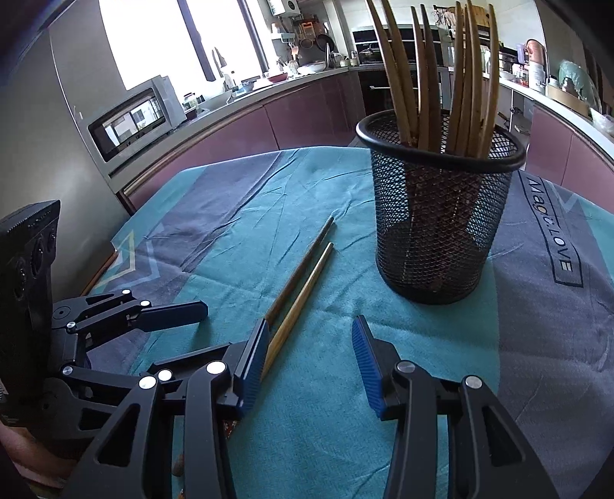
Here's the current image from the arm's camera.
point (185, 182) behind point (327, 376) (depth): 26.2 cm.
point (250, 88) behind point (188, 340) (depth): 115.9 cm.
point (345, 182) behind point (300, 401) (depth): 13.1 cm.
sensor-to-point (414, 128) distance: 11.5 cm.
